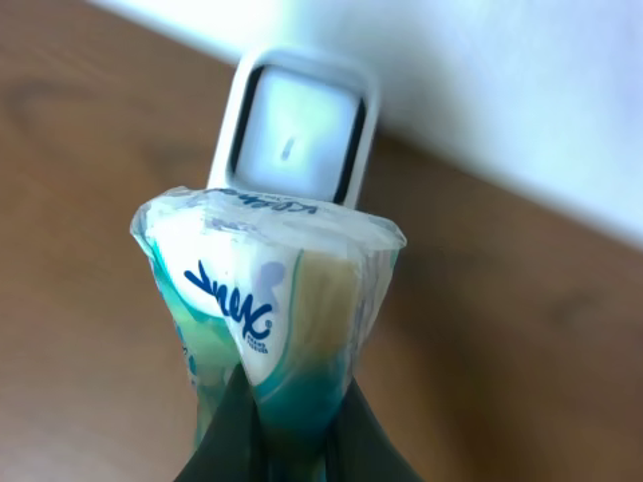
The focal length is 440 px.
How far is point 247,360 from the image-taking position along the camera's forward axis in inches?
2.90

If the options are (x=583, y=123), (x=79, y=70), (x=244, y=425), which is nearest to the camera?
(x=244, y=425)

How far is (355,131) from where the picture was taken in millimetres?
263

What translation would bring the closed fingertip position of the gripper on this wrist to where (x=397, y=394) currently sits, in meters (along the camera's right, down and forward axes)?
(0.061, 0.072, 0.214)

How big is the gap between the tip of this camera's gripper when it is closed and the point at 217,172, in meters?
0.18

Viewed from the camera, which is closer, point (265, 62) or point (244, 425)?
point (244, 425)

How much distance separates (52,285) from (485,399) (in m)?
0.31

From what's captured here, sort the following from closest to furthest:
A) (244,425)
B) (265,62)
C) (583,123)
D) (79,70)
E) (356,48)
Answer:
(244,425), (265,62), (79,70), (356,48), (583,123)

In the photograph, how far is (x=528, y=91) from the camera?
0.39m

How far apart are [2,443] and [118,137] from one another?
20.9 cm

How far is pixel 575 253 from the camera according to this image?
0.37m

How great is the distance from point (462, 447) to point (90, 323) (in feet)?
0.87

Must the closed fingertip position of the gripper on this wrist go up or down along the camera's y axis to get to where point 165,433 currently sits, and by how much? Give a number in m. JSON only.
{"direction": "down", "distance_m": 0.086}

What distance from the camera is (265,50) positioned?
250 mm

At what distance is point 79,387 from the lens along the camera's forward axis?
0.26m

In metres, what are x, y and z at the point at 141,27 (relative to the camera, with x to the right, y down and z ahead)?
(-0.139, -0.165, 0.321)

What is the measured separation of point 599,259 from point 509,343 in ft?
0.37

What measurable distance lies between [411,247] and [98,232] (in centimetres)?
22.6

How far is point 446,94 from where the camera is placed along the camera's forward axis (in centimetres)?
37.2

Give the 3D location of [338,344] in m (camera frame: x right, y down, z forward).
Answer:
(0.003, 0.017, 0.072)

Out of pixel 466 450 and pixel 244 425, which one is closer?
pixel 244 425

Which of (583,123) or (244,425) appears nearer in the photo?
(244,425)

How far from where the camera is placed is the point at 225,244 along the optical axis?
73 millimetres

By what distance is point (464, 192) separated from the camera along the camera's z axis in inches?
14.17

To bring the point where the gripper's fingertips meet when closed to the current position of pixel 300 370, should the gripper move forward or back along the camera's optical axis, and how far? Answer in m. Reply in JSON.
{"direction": "back", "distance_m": 0.022}

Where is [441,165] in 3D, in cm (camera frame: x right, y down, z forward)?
(9.5, -6.1, 36.0)
